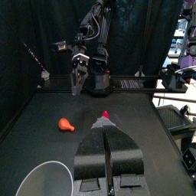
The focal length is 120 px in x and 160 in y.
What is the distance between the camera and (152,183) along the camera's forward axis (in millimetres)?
414

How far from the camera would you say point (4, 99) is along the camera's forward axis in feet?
2.072

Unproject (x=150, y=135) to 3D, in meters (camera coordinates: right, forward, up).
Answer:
(0.251, 0.571, -0.133)

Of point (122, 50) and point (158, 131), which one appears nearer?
point (158, 131)

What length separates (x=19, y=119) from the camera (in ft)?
2.238

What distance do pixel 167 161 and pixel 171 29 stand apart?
0.784 metres

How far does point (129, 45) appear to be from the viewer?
3.239ft

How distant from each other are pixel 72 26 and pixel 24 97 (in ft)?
1.753

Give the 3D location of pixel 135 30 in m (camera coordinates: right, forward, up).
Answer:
(0.295, 0.946, 0.398)

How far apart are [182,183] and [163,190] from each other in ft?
0.249

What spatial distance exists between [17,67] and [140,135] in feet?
2.521

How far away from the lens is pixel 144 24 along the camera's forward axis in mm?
925

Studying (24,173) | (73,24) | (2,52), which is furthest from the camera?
(73,24)

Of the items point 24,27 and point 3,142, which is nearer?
point 3,142

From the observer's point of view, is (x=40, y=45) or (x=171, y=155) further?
(x=40, y=45)

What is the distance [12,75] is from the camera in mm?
692

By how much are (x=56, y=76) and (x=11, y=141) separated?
23.58 inches

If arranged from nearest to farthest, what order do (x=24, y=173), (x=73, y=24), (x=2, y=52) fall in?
1. (x=24, y=173)
2. (x=2, y=52)
3. (x=73, y=24)

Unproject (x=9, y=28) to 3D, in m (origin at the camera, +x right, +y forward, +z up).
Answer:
(-0.498, 0.669, 0.295)

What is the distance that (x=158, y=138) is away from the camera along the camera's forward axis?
55.6 cm

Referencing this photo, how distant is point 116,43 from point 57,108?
1.987 ft

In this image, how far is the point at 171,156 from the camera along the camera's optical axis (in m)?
0.487

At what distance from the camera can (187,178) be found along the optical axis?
424 millimetres
